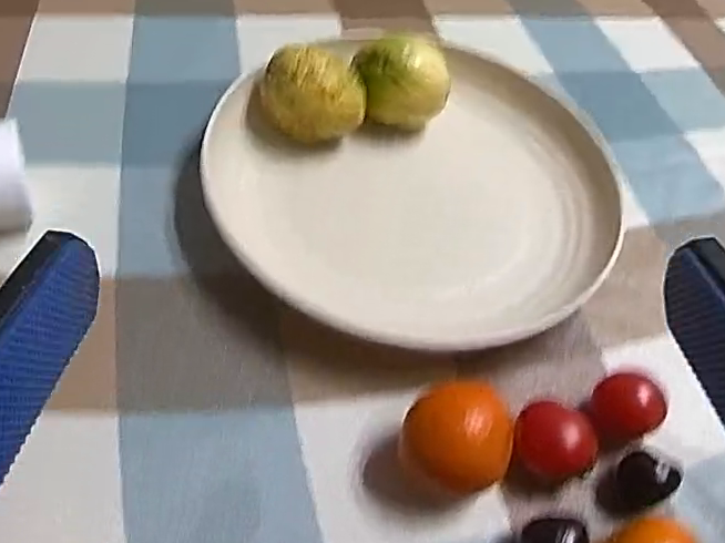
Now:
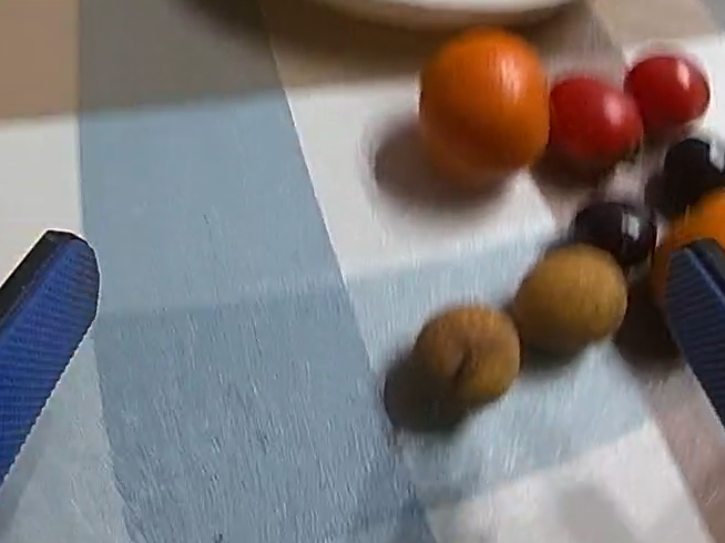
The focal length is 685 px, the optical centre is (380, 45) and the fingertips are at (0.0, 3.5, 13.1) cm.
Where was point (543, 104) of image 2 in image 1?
[507, 435]
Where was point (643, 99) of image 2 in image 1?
[601, 421]
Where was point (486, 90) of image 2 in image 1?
[453, 439]
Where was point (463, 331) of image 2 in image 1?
out of view
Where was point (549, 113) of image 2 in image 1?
[513, 440]
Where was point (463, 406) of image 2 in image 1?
out of view
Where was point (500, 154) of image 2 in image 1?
[464, 484]
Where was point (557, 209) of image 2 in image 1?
[514, 514]
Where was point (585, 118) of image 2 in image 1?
[546, 442]
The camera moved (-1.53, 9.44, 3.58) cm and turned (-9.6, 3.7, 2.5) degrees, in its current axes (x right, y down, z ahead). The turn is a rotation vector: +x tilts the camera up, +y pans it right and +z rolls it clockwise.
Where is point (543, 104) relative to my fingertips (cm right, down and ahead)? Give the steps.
Match in image 1: (507, 435)
Lens distortion: too large to triangulate
Estimated depth ≈ 22.2 cm
Right of the camera = (x − centre x) × depth / focal length = (543 − 380) × 22.2 / 685 = 5.3 cm
Down from the camera = (y − centre y) × depth / focal length = (104 − 45) × 22.2 / 685 = 1.9 cm
Offset = (right, down, depth) − fingertips = (5.3, 1.9, 22.2) − (0.0, 3.5, 13.1) = (5.3, -1.6, 9.1) cm
Would closing now pinch that exact spot? no
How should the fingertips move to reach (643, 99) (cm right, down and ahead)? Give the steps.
Match in image 1: (601, 421)
Lens distortion: too large to triangulate
Estimated depth ≈ 25.9 cm
Right of the camera ≈ 10.5 cm
Down from the camera ≈ 2.2 cm
Offset = (right, down, depth) − fingertips = (10.5, 2.2, 25.9) − (0.0, 3.5, 13.1) = (10.5, -1.3, 12.8) cm
Would closing now pinch that exact spot? no
